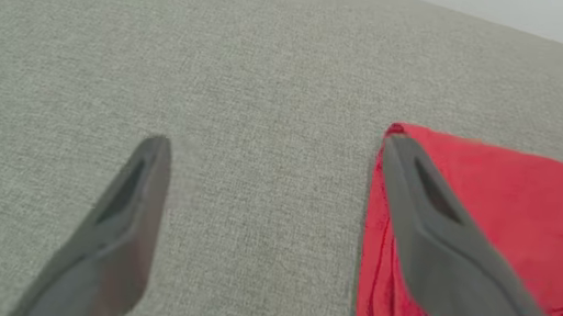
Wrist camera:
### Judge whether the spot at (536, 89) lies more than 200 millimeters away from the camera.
Yes.

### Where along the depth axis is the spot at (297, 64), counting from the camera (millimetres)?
Approximately 311 millimeters.

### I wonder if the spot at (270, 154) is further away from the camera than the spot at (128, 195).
Yes.

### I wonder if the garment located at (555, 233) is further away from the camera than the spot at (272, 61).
No.

